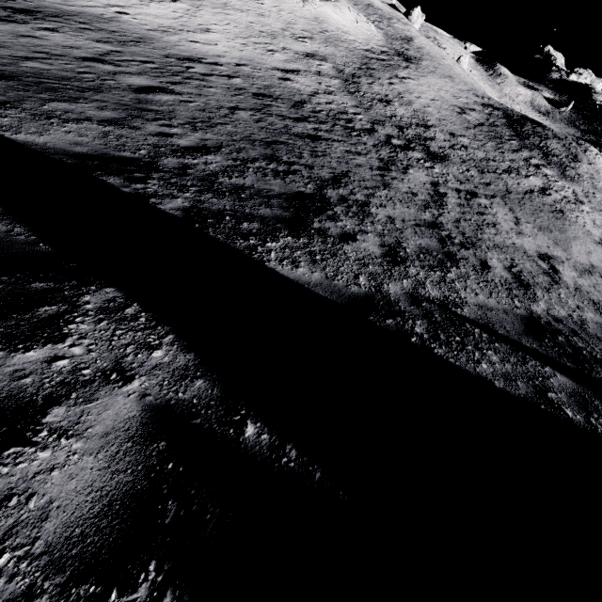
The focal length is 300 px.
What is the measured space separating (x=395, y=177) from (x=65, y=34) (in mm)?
15133

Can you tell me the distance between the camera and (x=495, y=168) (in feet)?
60.4

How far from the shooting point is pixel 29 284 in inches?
112

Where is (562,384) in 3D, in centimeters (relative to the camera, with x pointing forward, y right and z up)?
(442, 385, -122)

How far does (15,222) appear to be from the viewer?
3.65 m

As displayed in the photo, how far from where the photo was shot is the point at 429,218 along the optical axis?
9.43 m

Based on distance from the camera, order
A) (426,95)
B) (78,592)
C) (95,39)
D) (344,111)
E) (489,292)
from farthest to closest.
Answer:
(426,95) → (344,111) → (95,39) → (489,292) → (78,592)

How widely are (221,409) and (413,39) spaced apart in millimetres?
61419

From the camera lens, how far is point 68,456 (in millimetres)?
1793

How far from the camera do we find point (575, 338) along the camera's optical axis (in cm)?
620

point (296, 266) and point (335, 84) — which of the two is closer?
point (296, 266)

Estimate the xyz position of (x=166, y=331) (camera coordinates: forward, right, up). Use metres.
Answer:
(2.92, -1.30, -0.30)

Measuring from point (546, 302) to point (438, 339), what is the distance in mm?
5090

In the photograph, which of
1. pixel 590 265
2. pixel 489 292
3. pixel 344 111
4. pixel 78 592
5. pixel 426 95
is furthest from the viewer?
pixel 426 95

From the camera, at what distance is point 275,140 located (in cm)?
1054

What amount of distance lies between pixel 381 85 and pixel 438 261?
2387cm

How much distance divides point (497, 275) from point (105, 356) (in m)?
8.51

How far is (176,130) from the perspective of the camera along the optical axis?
28.1 ft

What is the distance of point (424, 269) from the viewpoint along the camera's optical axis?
6496 millimetres

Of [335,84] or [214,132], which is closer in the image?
[214,132]

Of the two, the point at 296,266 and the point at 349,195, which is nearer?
the point at 296,266

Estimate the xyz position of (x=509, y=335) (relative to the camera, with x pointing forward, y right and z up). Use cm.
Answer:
(530, 367, -61)

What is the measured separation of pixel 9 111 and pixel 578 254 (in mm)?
18601
